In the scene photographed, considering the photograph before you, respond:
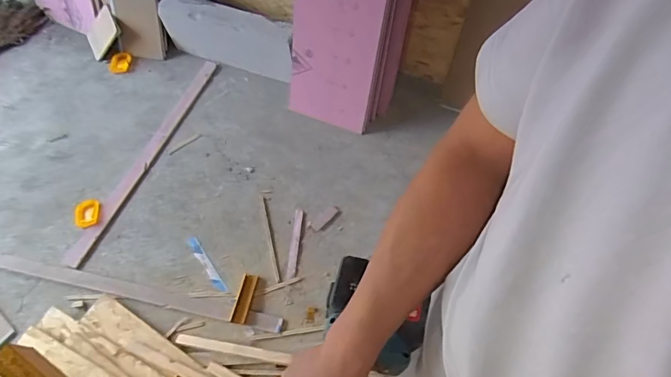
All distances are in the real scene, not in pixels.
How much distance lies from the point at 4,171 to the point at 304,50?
130.8 cm

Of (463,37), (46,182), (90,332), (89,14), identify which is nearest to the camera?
(90,332)

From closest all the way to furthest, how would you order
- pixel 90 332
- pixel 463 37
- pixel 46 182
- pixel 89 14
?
1. pixel 90 332
2. pixel 463 37
3. pixel 46 182
4. pixel 89 14

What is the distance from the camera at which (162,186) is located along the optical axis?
1593mm

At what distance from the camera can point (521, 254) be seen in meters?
0.244

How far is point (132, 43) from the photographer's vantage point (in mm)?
1932

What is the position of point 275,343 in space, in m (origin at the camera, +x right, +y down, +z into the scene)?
(-0.186, 0.479, 1.302)

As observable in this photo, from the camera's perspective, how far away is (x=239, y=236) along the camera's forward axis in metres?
1.493

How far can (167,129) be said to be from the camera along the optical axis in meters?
1.738

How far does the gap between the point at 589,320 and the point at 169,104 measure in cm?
183.0

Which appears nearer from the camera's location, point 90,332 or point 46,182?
point 90,332

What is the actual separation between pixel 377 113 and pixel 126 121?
1.027 metres

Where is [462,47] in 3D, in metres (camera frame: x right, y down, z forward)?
(0.448, -0.498, 1.492)

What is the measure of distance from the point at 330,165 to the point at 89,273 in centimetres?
90.9

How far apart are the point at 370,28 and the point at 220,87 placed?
0.729m

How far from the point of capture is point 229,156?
165.9 centimetres

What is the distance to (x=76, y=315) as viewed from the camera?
1390 millimetres

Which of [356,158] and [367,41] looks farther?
[356,158]

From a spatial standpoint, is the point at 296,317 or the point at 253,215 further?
the point at 253,215

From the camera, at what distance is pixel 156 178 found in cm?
160.2

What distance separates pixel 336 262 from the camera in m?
1.425

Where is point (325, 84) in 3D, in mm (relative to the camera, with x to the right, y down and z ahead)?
(-38, -391, 1590)

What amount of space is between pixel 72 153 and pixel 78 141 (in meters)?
0.060
